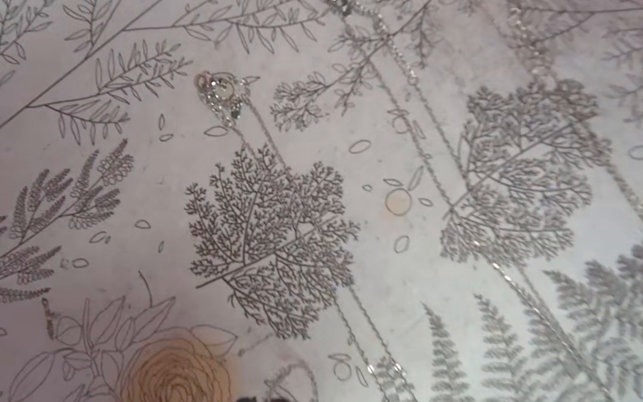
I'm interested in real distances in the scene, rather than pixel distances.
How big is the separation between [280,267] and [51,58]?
0.347 ft

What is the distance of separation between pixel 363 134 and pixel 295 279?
5.2 cm

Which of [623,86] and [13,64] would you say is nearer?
[13,64]

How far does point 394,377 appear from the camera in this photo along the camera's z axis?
0.14m

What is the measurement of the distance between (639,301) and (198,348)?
14.9 centimetres

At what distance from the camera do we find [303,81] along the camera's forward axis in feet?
0.47

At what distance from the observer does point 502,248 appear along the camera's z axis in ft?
0.48

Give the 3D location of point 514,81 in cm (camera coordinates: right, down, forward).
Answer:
(6.5, -3.9, 14.9)

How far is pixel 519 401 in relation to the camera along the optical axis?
0.15m

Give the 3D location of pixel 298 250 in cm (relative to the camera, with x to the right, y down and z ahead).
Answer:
(-0.9, 1.6, 14.1)

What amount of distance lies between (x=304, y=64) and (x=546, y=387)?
0.425 ft

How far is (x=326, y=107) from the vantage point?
0.468ft

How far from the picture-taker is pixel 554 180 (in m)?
0.15

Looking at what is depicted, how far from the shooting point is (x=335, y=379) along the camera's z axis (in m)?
0.14

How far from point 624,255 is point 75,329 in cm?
18.7

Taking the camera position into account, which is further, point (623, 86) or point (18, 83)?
point (623, 86)

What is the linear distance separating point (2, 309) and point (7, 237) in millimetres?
23

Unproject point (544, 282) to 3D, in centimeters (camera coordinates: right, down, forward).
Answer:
(7.4, 2.5, 14.9)

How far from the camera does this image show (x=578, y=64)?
0.495 feet

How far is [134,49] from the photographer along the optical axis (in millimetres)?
136
